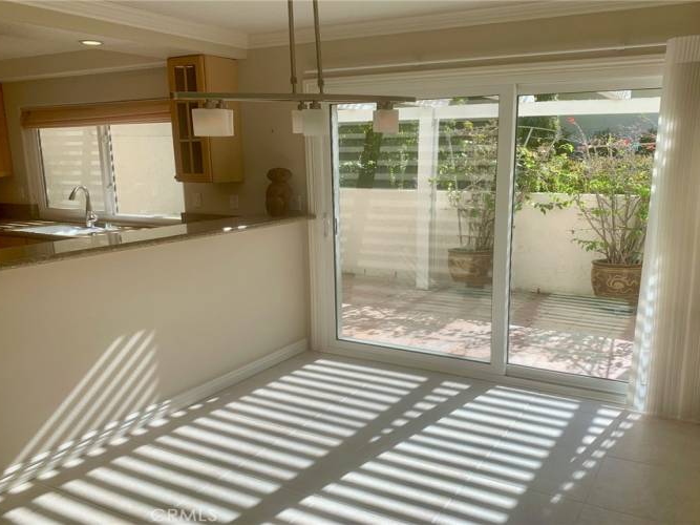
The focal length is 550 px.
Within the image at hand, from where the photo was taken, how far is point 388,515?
235 centimetres

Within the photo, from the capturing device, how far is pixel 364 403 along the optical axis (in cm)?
343

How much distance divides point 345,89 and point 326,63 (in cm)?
23

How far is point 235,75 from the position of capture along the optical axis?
4203 millimetres

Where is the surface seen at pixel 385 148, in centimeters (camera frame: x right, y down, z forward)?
(25, -80, 390)

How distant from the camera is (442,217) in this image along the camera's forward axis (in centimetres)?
379

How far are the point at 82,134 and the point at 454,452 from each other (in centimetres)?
458

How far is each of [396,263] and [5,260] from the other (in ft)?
8.01

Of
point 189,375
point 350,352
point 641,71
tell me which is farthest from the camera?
point 350,352

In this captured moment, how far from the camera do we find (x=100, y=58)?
4.54 metres

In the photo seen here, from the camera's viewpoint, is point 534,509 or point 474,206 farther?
point 474,206

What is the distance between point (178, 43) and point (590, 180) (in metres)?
2.77

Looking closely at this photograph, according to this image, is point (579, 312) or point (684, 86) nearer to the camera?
point (684, 86)

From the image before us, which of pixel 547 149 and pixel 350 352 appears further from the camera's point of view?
pixel 350 352

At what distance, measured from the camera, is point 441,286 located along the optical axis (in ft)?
12.8

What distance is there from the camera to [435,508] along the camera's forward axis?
2.38m

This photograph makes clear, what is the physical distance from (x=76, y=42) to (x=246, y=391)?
95.9 inches

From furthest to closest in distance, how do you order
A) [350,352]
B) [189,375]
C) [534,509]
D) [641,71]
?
1. [350,352]
2. [189,375]
3. [641,71]
4. [534,509]

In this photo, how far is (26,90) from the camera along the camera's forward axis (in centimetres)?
547

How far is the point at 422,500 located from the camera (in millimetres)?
2440

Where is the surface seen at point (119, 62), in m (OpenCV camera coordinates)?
(-1.81, -1.57, 4.44)

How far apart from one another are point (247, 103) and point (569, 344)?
115 inches

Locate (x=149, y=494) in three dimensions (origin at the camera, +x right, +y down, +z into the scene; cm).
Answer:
(-91, 105, 257)
